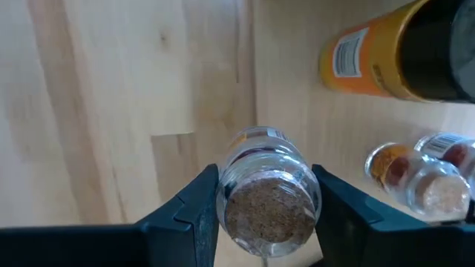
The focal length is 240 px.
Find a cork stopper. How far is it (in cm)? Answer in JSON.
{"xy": [269, 213], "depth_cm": 7.8}
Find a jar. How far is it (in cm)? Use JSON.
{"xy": [268, 191], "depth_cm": 7.7}
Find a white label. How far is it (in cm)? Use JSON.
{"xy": [345, 53], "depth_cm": 14.4}
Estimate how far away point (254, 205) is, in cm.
7.8
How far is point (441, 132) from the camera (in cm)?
20.9
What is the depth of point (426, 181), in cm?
15.6
